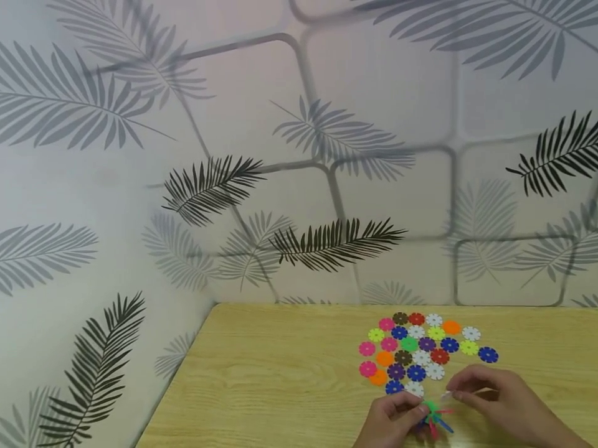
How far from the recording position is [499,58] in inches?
14.69

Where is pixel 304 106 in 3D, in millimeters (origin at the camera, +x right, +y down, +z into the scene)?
(9, -186, 462)

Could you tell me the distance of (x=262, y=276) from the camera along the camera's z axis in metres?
0.739

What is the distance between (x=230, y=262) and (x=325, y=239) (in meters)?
0.233

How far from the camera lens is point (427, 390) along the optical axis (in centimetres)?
53.3

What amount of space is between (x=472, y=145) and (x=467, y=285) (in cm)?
32.3

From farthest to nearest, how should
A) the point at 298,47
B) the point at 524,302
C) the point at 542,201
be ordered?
the point at 524,302 > the point at 542,201 > the point at 298,47

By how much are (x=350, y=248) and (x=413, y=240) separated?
0.399ft

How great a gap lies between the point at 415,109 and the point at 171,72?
34.6 centimetres

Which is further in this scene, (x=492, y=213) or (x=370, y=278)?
(x=370, y=278)

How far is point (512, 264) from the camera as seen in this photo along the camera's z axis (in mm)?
556

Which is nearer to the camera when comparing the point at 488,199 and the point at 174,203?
the point at 488,199

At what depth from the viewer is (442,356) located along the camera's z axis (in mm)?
575

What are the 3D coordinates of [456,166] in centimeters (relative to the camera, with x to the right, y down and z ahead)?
(24.1, -9.8, 47.6)

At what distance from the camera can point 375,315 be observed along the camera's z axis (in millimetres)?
686

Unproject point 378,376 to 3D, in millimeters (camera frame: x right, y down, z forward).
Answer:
(144, 307, 573)

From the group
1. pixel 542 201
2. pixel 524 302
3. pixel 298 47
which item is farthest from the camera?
pixel 524 302

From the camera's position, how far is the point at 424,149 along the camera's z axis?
0.467 meters

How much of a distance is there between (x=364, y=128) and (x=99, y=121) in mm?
414

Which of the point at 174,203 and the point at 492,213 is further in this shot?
the point at 174,203

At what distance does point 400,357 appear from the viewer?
0.593 meters

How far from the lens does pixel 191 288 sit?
77.1 cm

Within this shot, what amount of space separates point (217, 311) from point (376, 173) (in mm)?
560
